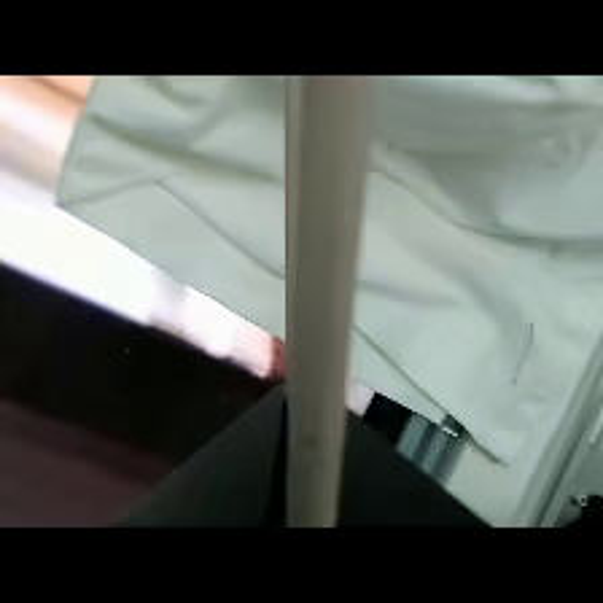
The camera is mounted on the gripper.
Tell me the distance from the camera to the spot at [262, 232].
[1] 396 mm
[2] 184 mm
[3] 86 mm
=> 1
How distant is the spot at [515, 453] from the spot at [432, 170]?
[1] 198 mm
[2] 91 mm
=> 1
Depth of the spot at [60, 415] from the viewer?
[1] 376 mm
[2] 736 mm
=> 1
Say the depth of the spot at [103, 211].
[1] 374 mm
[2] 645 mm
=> 1
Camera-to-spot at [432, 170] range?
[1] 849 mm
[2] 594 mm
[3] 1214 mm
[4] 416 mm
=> 4
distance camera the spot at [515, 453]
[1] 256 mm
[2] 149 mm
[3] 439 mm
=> 3
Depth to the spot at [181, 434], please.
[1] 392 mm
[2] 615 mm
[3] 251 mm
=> 1
